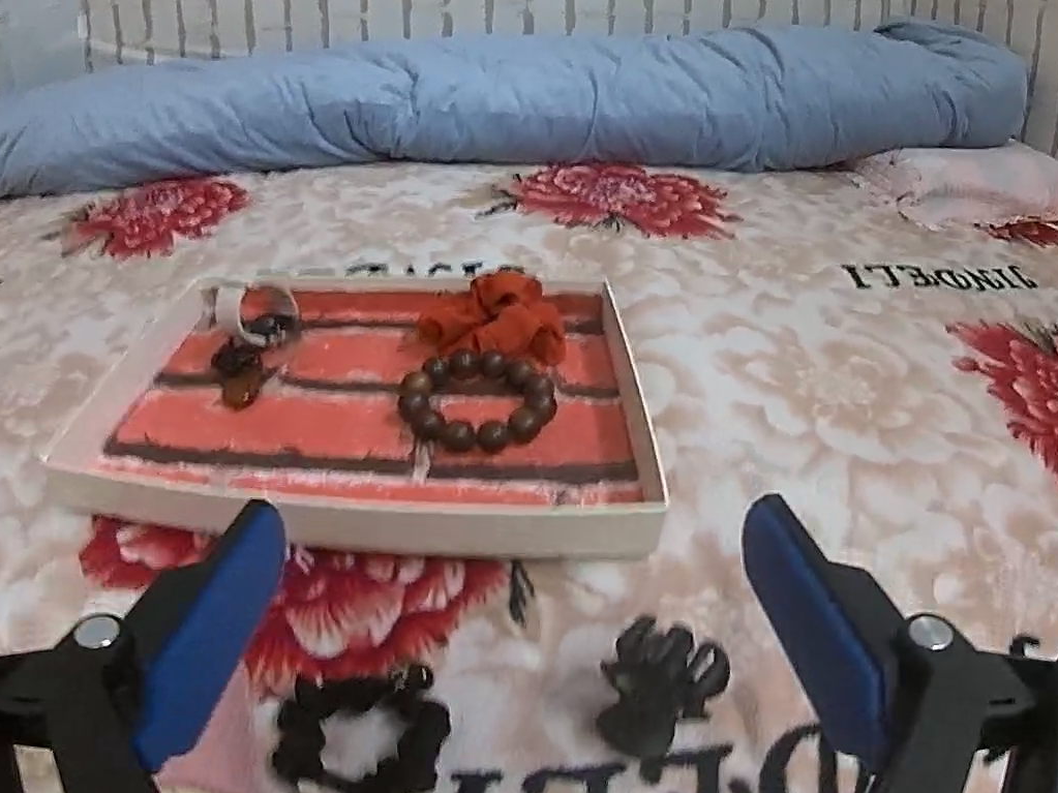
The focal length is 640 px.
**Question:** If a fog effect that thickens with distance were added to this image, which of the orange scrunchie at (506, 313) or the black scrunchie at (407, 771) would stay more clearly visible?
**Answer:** The black scrunchie.

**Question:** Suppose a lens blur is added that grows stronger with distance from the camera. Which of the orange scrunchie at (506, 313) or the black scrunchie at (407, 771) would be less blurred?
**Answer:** The black scrunchie.

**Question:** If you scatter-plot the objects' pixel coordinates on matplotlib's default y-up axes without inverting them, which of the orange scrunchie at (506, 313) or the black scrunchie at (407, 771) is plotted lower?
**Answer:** The orange scrunchie.

